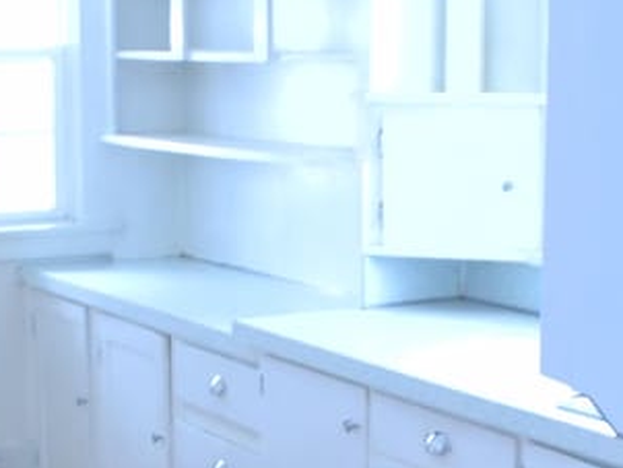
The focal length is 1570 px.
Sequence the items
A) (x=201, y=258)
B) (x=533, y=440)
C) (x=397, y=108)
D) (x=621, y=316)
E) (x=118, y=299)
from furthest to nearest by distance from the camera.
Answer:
(x=201, y=258), (x=118, y=299), (x=397, y=108), (x=533, y=440), (x=621, y=316)

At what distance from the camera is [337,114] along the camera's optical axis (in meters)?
4.49

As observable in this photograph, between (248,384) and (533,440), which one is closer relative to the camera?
(533,440)

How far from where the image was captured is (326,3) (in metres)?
4.45

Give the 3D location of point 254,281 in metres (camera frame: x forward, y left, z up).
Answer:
(4.76, 0.17, -0.14)

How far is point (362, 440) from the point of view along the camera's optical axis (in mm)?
3383

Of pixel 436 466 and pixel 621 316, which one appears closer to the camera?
pixel 621 316

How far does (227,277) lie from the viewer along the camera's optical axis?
489 cm

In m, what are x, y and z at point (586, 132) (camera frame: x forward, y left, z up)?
(0.67, -0.12, 0.04)

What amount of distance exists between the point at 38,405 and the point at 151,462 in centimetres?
90

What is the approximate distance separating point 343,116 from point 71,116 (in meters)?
1.22

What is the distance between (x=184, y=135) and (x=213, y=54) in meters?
0.77

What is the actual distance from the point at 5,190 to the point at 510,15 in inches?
81.7

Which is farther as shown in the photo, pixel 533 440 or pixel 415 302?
pixel 415 302

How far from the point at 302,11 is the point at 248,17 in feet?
1.02

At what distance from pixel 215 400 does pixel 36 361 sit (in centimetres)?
129

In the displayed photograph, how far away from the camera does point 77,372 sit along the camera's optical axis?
4840 mm

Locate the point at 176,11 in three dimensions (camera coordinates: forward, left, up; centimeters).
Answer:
(474, 41, 67)

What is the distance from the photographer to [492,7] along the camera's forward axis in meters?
3.87

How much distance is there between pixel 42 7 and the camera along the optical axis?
17.2 feet

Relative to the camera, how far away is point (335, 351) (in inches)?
135

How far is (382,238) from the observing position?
12.7ft

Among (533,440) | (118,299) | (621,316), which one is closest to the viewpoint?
(621,316)
